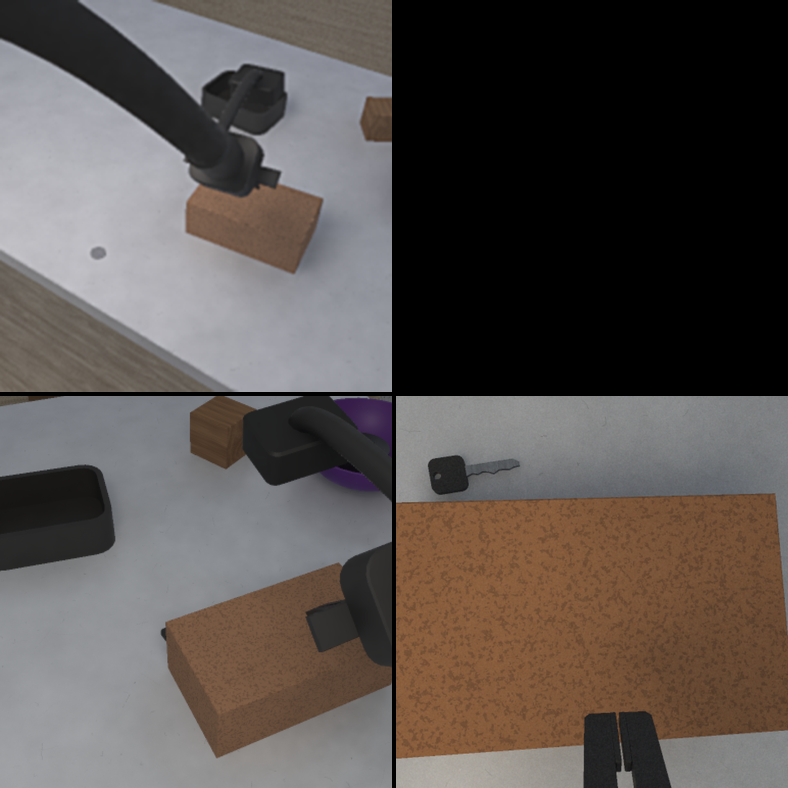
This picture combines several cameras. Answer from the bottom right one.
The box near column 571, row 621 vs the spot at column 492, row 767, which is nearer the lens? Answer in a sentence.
Between the box near column 571, row 621 and the spot at column 492, row 767, the one that comes first in depth is the box near column 571, row 621.
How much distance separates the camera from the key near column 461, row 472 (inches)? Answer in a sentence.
The key near column 461, row 472 has a depth from the camera of 8.6 inches.
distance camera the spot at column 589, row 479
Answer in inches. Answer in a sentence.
Relative to the camera, the spot at column 589, row 479 sits at a depth of 9.0 inches.
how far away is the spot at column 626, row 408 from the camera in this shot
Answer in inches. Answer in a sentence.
The photo places the spot at column 626, row 408 at a depth of 9.2 inches.
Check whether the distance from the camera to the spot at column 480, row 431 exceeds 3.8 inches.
Yes
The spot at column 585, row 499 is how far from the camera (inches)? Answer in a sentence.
The distance between the lens and the spot at column 585, row 499 is 6.5 inches.
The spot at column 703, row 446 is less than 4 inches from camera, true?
No
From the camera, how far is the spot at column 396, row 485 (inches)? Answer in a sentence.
Looking through the camera, the spot at column 396, row 485 is about 8.6 inches away.
